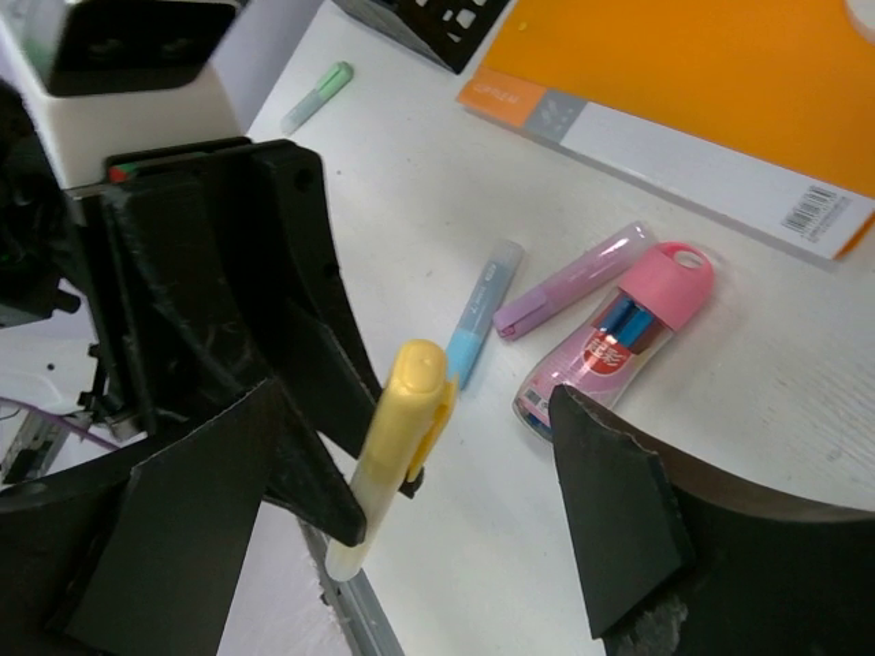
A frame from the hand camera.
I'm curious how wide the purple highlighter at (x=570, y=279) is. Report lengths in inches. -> 0.9 inches
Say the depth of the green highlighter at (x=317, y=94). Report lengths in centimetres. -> 61.7 centimetres
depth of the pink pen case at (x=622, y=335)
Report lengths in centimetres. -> 29.1 centimetres
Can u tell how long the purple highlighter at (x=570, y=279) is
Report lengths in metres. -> 0.117 metres
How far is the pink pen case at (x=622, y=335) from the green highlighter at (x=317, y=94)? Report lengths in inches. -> 19.4 inches
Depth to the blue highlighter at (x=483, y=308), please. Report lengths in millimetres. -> 389 millimetres
